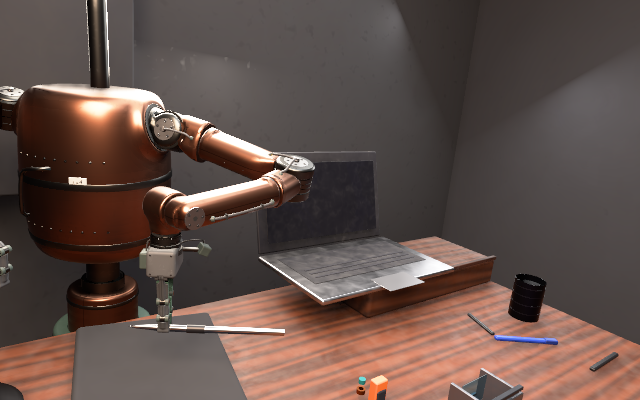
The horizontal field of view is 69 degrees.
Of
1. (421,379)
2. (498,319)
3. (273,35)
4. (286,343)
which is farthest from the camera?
(273,35)

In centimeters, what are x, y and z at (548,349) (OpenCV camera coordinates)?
(66.7, 43.6, 135.9)

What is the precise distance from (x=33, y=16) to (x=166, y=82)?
54.4cm

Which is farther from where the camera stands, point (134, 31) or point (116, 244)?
point (134, 31)

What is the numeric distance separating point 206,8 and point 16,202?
3.571 feet

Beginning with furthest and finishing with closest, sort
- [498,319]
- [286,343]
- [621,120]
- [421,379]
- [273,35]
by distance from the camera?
[621,120]
[273,35]
[498,319]
[286,343]
[421,379]

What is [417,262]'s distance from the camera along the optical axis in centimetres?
162.3

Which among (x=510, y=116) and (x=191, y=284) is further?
(x=510, y=116)

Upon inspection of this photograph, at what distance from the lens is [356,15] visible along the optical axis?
248.3cm

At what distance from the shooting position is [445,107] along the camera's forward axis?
3.102 meters

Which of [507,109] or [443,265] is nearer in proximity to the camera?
[443,265]

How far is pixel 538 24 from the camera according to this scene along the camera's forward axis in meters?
2.754

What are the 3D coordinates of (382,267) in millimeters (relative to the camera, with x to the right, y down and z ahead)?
(206, 223, 1537)

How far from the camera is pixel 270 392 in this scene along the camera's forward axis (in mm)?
1053

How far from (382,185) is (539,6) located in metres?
1.394

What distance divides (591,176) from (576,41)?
756 millimetres

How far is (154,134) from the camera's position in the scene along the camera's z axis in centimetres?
125.8

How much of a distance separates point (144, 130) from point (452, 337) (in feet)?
3.451

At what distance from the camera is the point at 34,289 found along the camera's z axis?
186.8 cm

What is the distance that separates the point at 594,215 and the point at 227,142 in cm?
223.7

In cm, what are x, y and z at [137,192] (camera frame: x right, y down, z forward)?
(-50.4, -2.1, 128.6)

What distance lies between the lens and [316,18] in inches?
92.14

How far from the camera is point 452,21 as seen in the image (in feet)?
9.640
